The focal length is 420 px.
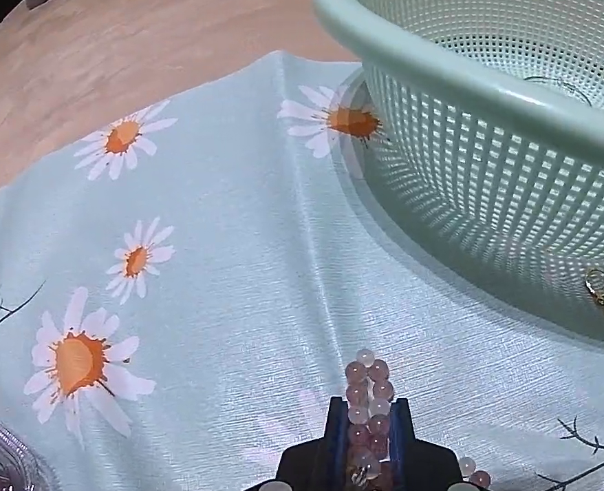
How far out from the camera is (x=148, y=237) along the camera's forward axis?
17.5 centimetres

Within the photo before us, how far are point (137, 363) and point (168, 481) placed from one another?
0.144ft

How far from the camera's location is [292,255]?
152mm

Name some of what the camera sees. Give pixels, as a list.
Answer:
- mint green mesh basket [560, 86]
- pink bead bracelet [369, 382]

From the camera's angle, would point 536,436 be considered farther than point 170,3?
No

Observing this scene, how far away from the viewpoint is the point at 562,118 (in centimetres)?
7.1

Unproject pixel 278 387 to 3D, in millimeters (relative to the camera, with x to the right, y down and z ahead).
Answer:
(-8, 43, 126)

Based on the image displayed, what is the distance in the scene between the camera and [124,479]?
11.4cm

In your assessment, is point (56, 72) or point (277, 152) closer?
point (277, 152)

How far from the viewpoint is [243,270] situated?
0.15 meters

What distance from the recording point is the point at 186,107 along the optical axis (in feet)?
0.74

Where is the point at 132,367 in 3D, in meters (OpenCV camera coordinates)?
(-0.062, 0.041, 0.140)

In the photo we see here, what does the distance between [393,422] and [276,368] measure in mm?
44

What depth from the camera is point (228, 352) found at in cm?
13.6

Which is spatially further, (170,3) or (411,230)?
(170,3)

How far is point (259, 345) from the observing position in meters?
0.14

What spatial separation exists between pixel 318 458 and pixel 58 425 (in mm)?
107

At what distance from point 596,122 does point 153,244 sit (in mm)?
161
